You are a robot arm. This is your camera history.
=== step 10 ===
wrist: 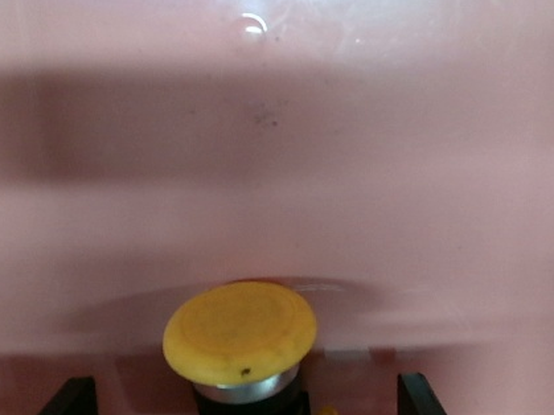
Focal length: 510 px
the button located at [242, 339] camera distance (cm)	12.8
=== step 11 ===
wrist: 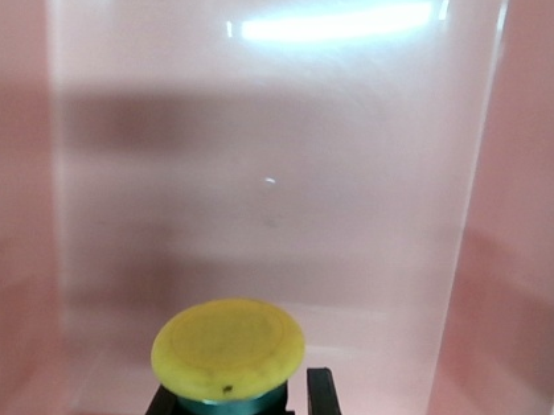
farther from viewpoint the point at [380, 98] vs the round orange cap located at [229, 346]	point at [380, 98]
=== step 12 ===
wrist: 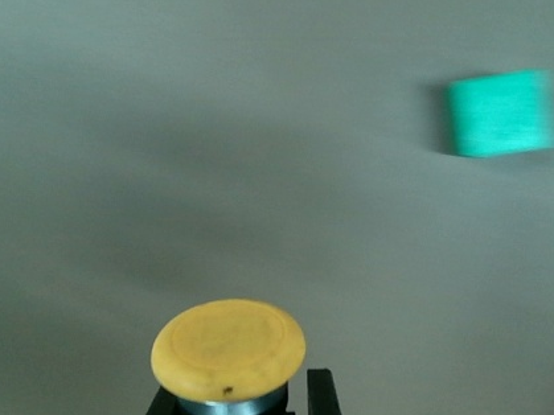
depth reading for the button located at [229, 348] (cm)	12.7
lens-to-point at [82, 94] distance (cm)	40.3
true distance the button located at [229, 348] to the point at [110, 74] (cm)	32.5
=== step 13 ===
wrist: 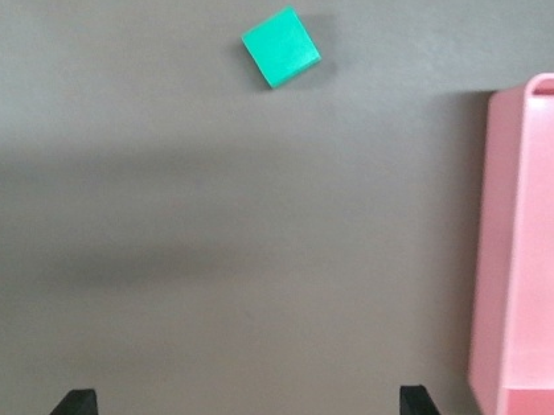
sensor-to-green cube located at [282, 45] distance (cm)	42.1
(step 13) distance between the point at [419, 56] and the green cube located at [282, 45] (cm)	13.2
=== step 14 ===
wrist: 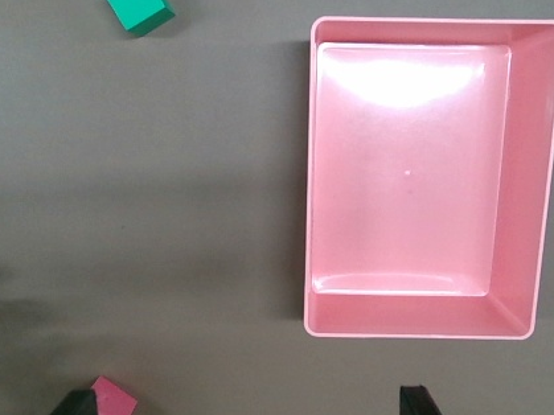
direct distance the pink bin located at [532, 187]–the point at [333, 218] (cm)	21.8
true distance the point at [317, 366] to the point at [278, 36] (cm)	40.7
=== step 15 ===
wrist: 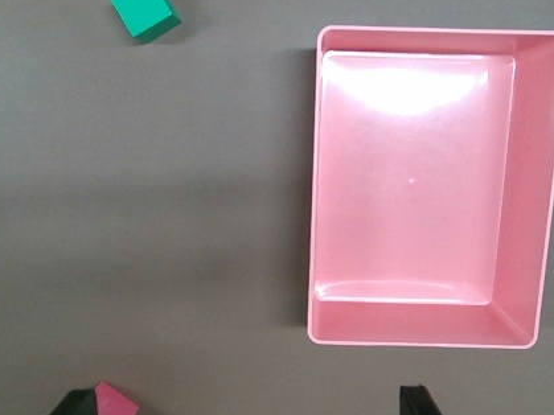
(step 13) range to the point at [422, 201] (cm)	48.9
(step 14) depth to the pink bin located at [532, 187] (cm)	52.4
